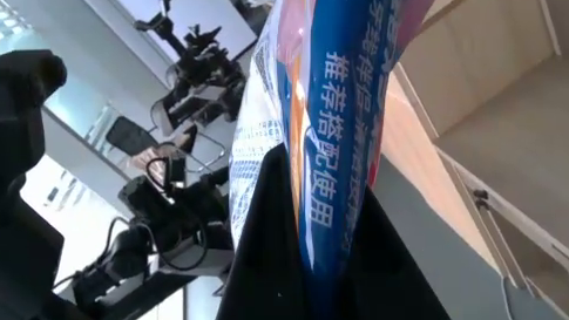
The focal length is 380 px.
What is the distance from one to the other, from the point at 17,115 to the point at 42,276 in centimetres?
12.4

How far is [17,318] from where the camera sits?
0.820 feet

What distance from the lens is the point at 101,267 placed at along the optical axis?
58.5cm

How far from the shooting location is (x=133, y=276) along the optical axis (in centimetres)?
58.7

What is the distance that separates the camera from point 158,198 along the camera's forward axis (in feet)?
1.971

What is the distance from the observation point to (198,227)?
23.58 inches

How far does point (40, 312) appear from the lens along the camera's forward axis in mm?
268

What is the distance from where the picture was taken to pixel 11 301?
0.244 meters

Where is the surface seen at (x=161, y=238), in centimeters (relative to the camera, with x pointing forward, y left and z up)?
(58.8, 20.0, -12.6)

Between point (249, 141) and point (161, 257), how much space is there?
0.506m

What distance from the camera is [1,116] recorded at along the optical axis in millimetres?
201

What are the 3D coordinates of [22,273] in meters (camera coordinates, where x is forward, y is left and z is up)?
(0.245, 0.182, -0.079)

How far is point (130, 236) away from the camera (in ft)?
1.912

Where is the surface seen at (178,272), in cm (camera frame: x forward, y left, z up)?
(59.1, 17.3, -18.2)
